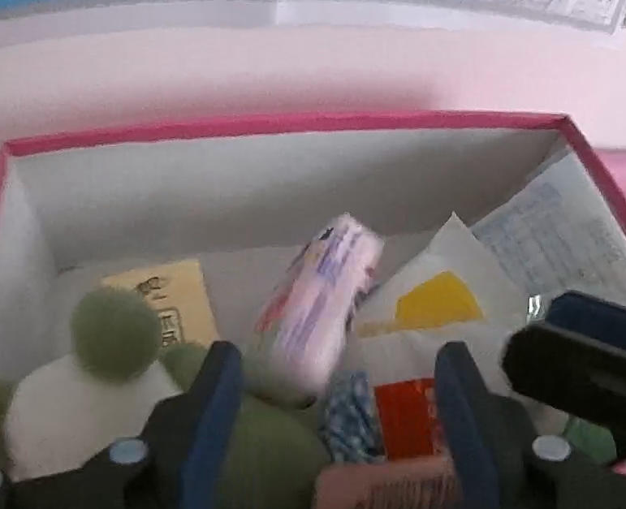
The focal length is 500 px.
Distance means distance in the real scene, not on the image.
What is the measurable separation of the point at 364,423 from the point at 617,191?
6.34 inches

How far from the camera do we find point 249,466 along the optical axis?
15.8 centimetres

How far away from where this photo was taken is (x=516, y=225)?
0.213 meters

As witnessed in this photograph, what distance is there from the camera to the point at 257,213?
255 mm

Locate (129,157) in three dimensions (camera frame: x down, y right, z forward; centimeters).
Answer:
(-4.2, -8.1, 20.6)

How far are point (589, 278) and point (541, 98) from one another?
144 millimetres

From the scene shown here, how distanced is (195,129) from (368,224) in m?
0.118

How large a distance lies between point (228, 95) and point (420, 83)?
4.10 inches

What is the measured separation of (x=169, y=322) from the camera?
0.644 ft

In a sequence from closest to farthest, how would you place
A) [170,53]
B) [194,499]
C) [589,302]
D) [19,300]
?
[194,499] < [589,302] < [19,300] < [170,53]

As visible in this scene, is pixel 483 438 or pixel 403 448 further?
pixel 403 448

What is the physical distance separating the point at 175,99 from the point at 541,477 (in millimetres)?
230

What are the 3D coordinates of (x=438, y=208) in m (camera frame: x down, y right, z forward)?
(-0.026, 0.072, 0.279)

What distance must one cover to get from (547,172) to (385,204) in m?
0.089

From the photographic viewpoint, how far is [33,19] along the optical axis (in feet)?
0.607

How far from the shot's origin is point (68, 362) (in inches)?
5.41

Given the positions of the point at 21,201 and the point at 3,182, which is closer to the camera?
the point at 3,182

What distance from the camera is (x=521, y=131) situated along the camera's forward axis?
0.788 ft

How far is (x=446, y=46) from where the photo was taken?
24.4 cm

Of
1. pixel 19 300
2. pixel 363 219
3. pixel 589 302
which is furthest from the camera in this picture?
pixel 363 219

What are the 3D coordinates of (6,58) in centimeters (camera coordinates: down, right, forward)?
(-9.2, -15.0, 19.6)

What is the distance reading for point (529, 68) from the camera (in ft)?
0.859

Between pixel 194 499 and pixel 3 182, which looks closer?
pixel 194 499
